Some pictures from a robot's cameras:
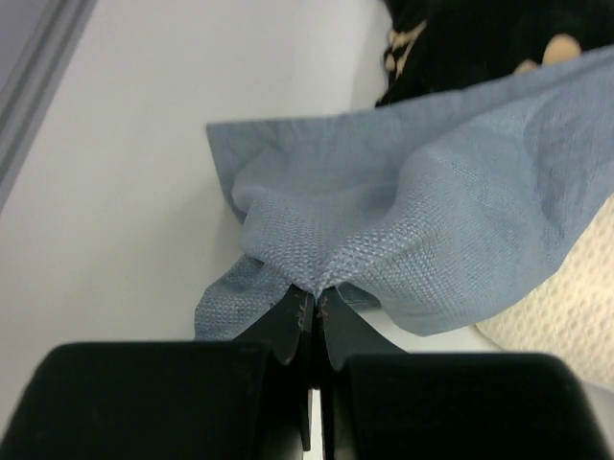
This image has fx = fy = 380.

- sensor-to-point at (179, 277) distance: 40 cm
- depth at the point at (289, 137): 46 cm
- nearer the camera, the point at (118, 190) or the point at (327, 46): the point at (118, 190)
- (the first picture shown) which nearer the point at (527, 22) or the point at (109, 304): the point at (109, 304)
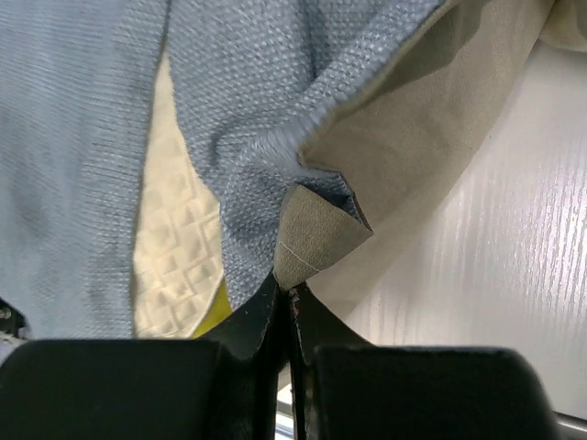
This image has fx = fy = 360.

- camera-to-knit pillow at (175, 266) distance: 17 cm
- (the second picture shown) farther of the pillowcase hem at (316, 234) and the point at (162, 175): the point at (162, 175)
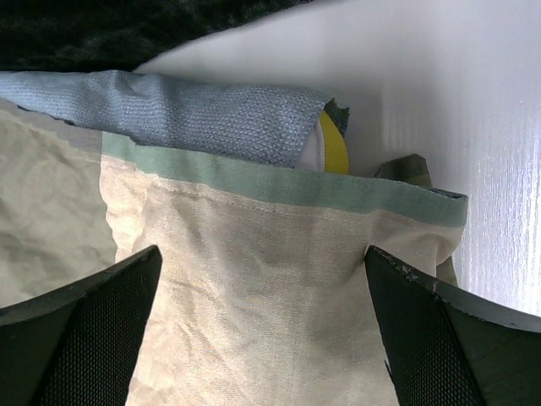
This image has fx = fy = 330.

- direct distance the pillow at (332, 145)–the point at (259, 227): 6 cm
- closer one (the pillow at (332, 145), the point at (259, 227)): the point at (259, 227)
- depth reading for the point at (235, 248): 15 cm
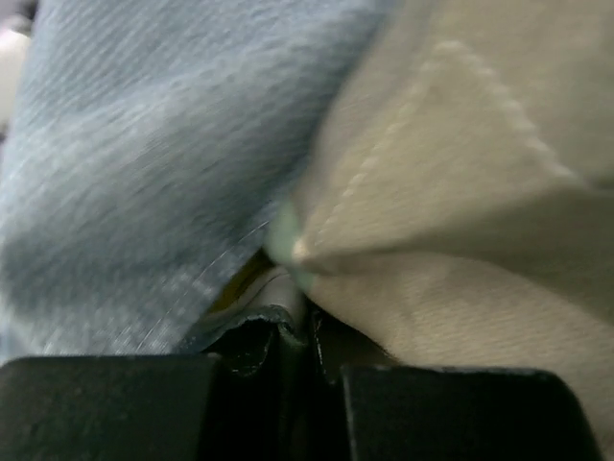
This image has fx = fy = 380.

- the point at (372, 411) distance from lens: 3 cm
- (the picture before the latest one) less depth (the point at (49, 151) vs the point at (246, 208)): the point at (246, 208)
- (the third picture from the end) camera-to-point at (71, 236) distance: 19 cm
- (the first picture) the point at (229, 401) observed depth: 3 cm
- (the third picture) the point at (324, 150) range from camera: 17 cm
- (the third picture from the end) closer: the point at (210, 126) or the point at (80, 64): the point at (210, 126)
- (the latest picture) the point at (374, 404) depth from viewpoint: 3 cm
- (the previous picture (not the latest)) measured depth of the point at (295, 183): 14 cm
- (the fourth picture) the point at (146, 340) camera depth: 11 cm
